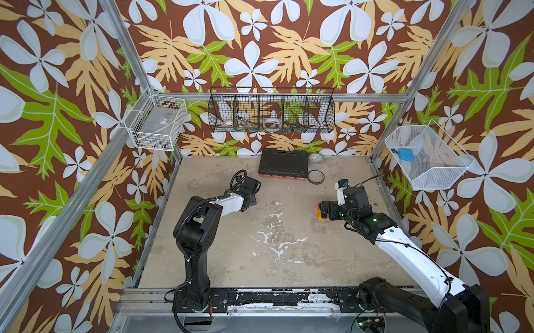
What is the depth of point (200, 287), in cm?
62.1
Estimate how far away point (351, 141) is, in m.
1.178
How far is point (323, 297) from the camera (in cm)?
76.9
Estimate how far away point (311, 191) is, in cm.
107.3
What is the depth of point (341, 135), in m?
1.155
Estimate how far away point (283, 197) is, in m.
1.046
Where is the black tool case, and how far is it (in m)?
(293, 164), 1.137 m
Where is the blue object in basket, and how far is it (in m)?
(404, 154), 0.875 m
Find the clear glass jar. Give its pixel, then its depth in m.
(315, 161), 1.207 m
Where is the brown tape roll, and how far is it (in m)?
(314, 177), 1.123 m
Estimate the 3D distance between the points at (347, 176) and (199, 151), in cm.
88.3
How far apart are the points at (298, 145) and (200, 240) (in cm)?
84.6
